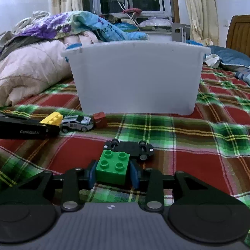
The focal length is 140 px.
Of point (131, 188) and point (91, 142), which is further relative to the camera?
point (91, 142)

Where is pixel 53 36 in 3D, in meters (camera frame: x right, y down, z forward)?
(-0.278, -0.362, 0.445)

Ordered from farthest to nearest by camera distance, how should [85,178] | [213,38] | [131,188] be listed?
[213,38] → [131,188] → [85,178]

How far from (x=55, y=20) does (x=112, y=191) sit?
0.649 metres

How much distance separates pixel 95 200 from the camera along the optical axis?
5.32 inches

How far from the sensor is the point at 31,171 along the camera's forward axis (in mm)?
166

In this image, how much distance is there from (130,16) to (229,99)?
243.8 centimetres

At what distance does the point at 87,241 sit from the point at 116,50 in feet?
0.768

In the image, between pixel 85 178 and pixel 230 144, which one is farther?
pixel 230 144

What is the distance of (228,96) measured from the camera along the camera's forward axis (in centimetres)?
35.3

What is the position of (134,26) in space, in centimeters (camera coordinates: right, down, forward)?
(16.9, -147.7, 178.7)

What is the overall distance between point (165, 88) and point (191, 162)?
0.137 metres

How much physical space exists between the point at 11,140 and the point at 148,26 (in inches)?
88.97

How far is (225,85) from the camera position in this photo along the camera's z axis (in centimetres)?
44.4

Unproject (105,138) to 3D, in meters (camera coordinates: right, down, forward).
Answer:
(-0.030, 0.021, 0.225)

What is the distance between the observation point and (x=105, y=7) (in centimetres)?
210.6

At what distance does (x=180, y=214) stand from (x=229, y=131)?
0.250 m

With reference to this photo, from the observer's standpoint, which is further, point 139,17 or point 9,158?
point 139,17

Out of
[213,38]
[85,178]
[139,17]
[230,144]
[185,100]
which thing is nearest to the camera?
[85,178]

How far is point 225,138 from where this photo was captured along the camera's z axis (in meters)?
0.209

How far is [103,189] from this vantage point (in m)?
0.146

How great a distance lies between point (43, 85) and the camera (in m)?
0.435

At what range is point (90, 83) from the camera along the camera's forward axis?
10.00 inches
